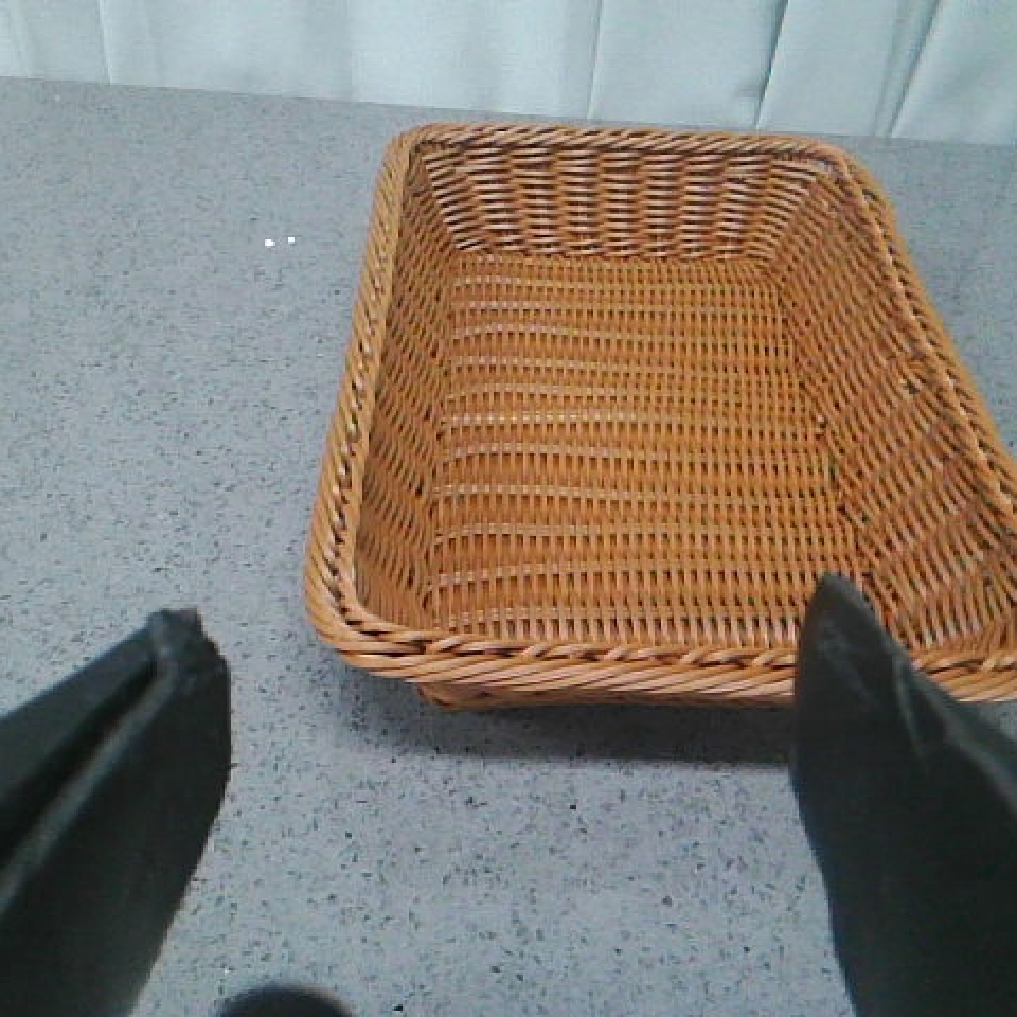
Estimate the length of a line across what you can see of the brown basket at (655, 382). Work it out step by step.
Actual span: about 23.9 cm
Opposite edges: (335, 416), (988, 416)
Apparent span = 988 - 335 = 653 px
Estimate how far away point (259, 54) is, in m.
0.67
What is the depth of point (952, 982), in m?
0.08
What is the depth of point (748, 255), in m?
0.56
